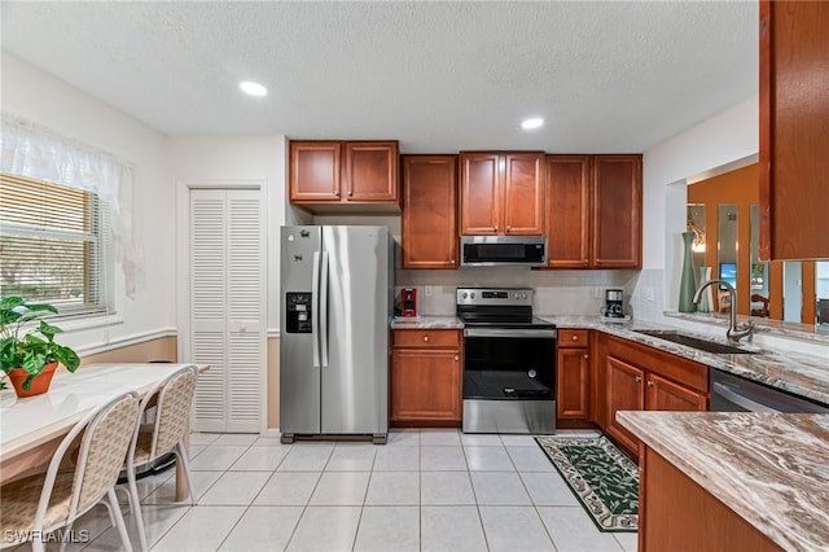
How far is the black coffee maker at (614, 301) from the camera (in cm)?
358.2
